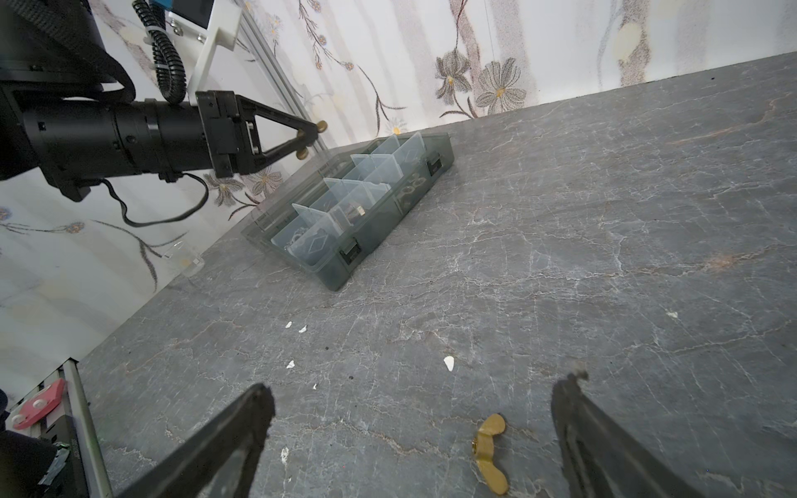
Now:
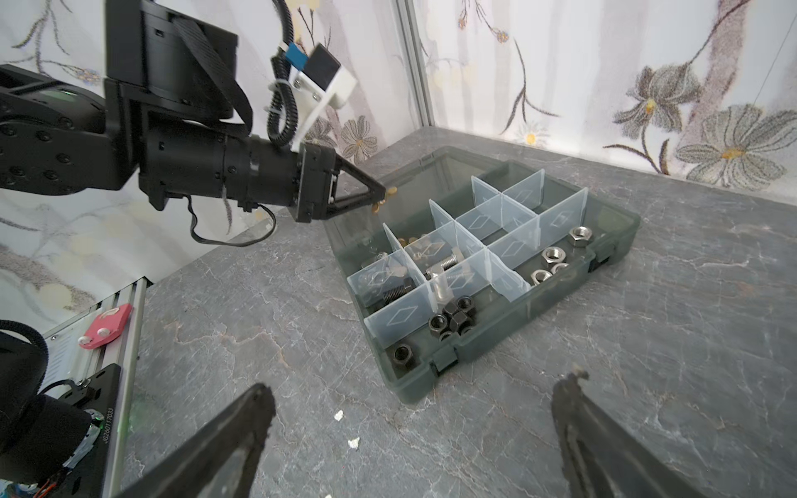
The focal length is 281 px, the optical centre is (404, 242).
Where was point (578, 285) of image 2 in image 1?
[430, 186]
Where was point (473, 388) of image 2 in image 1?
[376, 262]
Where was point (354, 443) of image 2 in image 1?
[303, 330]
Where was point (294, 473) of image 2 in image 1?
[263, 368]
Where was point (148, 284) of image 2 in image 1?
[76, 362]
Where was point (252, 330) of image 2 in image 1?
[202, 327]
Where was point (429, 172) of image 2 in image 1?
[328, 176]
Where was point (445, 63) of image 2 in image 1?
[317, 98]
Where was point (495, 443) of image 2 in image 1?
[392, 276]
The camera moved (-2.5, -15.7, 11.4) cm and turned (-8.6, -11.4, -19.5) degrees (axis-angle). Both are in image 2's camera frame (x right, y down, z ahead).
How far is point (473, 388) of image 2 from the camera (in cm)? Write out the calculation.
Same point in image 1: (376, 262)
Lens distortion: small, but non-square pixels can throw off triangulation
Estimated depth: about 25.9 cm
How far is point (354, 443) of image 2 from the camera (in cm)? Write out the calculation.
Same point in image 1: (303, 330)
Lens distortion: small, but non-square pixels can throw off triangulation
Estimated depth: about 25.1 cm
